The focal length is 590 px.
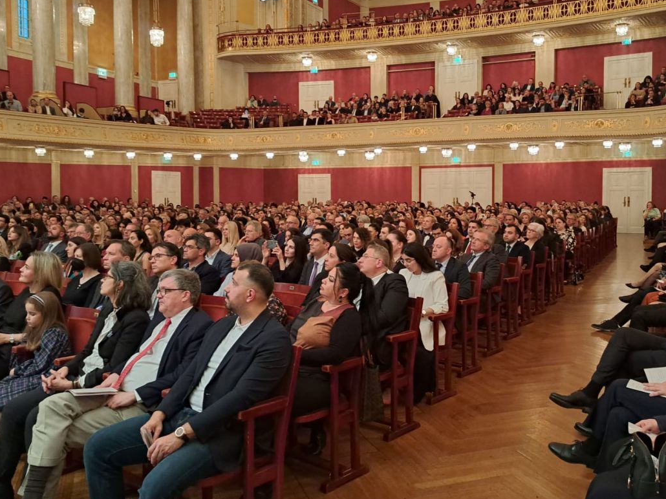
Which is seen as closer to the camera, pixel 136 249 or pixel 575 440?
pixel 575 440

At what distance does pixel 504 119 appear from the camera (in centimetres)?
1635

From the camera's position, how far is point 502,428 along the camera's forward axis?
3.86 metres

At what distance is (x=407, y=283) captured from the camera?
4666 millimetres

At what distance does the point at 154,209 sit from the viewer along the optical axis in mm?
14667

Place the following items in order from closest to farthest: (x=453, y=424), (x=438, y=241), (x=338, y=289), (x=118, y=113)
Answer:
(x=338, y=289), (x=453, y=424), (x=438, y=241), (x=118, y=113)

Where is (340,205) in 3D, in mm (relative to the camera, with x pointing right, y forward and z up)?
(208, 15149, 1130)

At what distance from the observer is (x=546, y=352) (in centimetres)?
556

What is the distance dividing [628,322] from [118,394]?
4932mm

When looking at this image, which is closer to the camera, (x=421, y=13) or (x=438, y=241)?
(x=438, y=241)

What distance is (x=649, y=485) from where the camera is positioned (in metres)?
1.97

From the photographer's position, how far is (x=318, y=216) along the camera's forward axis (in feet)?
29.4

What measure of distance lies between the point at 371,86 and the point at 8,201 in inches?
488

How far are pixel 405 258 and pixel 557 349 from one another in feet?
7.04

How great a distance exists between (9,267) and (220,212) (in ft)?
24.5

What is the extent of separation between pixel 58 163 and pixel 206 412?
17763 millimetres

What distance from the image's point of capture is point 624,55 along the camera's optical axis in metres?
17.5

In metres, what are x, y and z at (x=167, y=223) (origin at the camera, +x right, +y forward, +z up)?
(-2.64, 9.75, 0.42)

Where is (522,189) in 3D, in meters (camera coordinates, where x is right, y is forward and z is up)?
(6.31, 19.17, 1.99)

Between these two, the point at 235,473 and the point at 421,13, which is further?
the point at 421,13

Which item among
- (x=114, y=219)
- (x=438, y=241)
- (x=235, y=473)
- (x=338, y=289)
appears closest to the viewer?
(x=235, y=473)

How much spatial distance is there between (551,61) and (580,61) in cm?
90

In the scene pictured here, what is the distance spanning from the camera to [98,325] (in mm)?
3527
